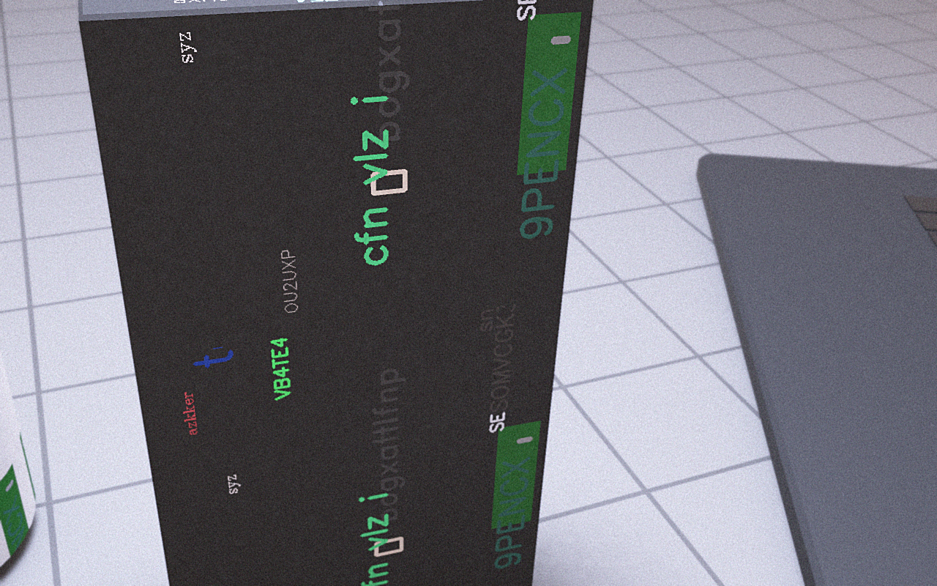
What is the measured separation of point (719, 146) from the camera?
57.4 cm

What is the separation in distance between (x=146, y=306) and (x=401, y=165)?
55mm

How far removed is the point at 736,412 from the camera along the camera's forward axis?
1.204 ft

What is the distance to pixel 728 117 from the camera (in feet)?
2.011

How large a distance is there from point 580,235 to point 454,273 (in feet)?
0.891

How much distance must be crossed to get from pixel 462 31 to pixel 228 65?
0.042m

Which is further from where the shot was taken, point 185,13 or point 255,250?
point 255,250

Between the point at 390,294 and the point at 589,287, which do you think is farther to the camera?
the point at 589,287

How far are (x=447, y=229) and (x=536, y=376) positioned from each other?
4.7cm

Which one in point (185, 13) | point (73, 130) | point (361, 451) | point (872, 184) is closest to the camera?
point (185, 13)

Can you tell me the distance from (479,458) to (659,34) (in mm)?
574

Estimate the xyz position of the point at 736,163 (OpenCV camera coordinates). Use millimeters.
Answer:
(138, -67, 526)

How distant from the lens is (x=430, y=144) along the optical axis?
0.195 meters

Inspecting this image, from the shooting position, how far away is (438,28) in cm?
18.4

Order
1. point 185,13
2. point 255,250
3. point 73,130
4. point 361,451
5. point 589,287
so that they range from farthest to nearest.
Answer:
point 73,130 > point 589,287 > point 361,451 > point 255,250 > point 185,13

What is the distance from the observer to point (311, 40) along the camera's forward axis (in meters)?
0.177

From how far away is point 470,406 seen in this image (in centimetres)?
23.3

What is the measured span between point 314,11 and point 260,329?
65 millimetres

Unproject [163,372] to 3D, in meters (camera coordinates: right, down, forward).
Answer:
(-0.060, 0.016, 0.202)

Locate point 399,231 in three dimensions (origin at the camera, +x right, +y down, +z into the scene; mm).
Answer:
(-14, -12, 203)

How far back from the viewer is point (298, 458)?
8.83 inches

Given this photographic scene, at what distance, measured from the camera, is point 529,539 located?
0.262m

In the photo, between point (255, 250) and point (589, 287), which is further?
point (589, 287)
